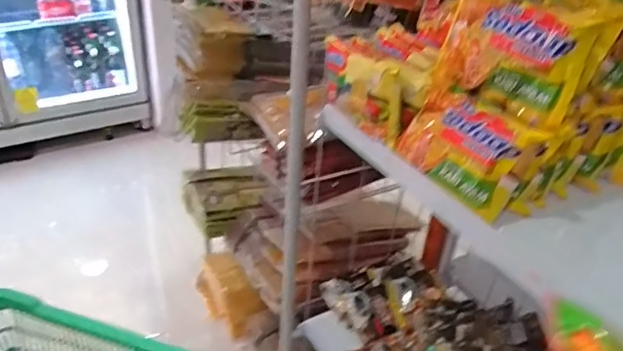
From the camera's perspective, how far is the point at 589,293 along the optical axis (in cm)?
69.6

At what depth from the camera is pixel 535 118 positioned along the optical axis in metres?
0.467

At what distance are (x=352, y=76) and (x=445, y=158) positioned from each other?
0.477 feet

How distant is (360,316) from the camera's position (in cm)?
84.8

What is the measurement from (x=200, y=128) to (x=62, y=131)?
4.988 ft

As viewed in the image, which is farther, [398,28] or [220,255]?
[220,255]

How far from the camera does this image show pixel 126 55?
2.195 meters

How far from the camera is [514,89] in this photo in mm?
479

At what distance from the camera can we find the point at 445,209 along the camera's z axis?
1074 mm

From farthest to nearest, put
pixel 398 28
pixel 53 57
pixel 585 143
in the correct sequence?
pixel 53 57
pixel 398 28
pixel 585 143

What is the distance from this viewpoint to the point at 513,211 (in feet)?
1.654

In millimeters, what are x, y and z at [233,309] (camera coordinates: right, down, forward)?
(-187, 321, 1241)

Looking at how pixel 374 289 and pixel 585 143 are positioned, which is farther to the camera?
pixel 374 289

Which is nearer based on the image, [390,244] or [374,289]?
[374,289]

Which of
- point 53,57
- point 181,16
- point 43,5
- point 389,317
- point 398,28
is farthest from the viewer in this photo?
point 53,57

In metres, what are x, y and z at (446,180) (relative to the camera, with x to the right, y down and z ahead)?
(0.130, 0.005, 0.499)

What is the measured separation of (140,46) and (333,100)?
1.741 meters

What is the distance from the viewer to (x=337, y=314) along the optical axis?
0.877m

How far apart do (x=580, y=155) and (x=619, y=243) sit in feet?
0.705

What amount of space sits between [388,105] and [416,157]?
64mm

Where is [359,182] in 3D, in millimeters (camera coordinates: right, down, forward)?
(80, 12, 868)

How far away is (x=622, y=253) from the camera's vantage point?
2.183 ft

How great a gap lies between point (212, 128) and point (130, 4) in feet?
4.546
